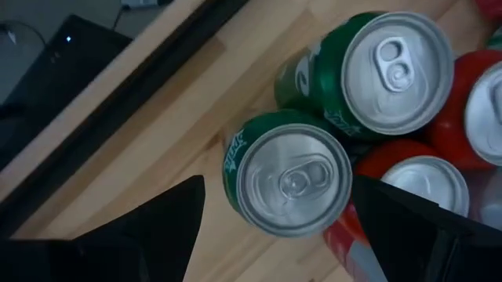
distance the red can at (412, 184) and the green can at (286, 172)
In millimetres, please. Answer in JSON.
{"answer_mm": 63}

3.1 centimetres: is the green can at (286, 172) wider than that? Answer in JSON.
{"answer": true}

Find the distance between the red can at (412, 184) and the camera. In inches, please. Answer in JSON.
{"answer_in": 4.8}

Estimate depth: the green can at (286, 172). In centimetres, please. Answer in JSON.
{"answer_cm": 11.5}

